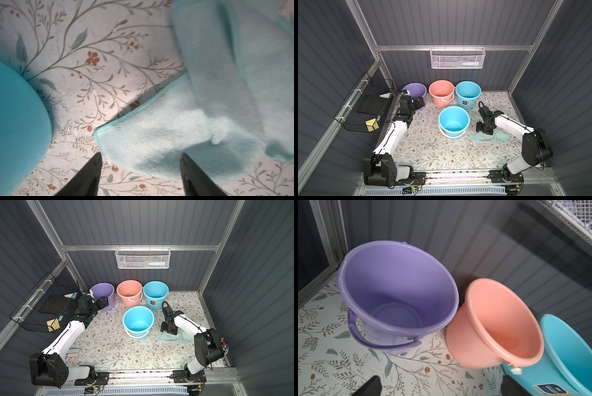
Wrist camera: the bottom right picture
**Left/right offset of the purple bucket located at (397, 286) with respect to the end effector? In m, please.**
left 0.118 m

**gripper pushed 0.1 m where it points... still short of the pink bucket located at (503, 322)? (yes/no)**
yes

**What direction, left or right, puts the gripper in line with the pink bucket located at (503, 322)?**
right

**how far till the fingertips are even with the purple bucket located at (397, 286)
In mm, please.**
about 273 mm

